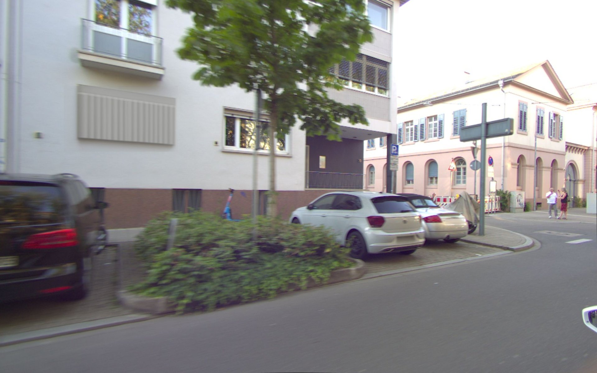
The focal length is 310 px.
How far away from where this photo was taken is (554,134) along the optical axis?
25.2 m

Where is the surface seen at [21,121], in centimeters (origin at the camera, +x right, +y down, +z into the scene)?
(-737, -170, 808)

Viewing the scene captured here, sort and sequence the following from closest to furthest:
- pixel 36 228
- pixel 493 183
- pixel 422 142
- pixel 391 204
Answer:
1. pixel 36 228
2. pixel 391 204
3. pixel 493 183
4. pixel 422 142

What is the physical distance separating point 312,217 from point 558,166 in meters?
27.7

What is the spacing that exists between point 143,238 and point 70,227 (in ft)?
7.81

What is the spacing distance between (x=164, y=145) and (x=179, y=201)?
5.97ft

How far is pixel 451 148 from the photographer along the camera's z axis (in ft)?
80.3

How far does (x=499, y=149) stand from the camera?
839 inches

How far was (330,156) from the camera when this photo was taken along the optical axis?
1635 centimetres

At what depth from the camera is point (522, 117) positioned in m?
22.4

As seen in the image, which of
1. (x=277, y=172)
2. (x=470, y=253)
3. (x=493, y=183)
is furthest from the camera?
(x=493, y=183)

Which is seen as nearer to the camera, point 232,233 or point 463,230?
point 232,233

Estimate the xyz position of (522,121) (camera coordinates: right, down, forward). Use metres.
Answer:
(16.27, -4.78, 22.48)

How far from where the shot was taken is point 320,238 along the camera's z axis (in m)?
5.36

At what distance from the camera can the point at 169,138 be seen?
996 cm

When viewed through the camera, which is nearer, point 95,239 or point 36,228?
point 36,228

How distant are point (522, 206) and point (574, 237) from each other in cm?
1472

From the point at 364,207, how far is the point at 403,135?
2439cm

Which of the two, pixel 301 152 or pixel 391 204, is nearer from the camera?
pixel 391 204

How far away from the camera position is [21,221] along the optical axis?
3.35m

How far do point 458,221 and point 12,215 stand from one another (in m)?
8.92

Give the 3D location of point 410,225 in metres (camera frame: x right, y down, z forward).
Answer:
(2.40, 0.76, 6.67)

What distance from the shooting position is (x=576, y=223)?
44.7 feet
